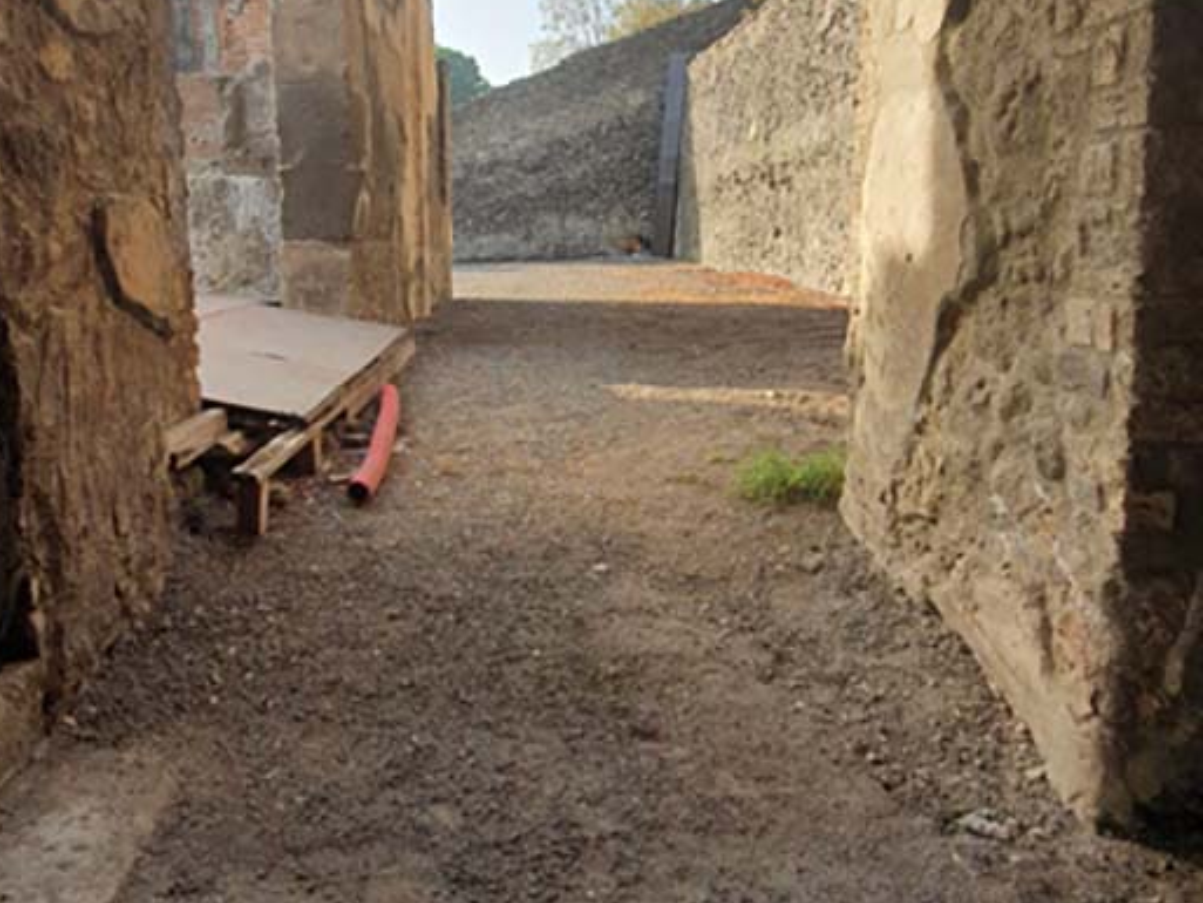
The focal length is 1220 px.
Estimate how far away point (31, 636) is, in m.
2.48
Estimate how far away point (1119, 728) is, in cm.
224.3
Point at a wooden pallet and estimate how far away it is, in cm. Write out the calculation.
Location: (277, 392)
Opposite edges: (177, 470), (385, 324)
Apparent size = sqrt((385 - 177)**2 + (470 - 324)**2) = 254 px
True size ~ 84.0 cm
Distance = focal length * true size / apparent size = 1220 * 84.0 / 254 = 403.5 cm
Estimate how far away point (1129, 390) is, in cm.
221.7
